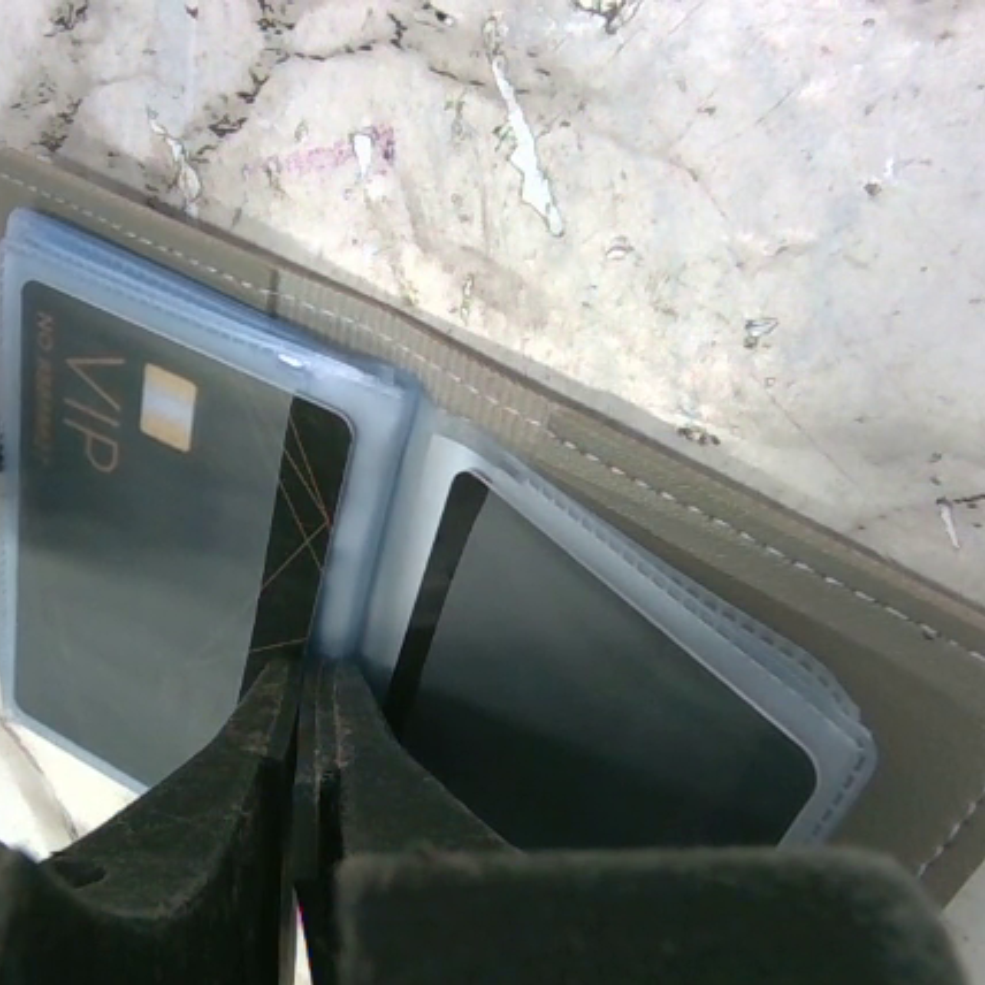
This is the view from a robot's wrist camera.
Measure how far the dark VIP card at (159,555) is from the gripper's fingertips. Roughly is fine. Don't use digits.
three centimetres
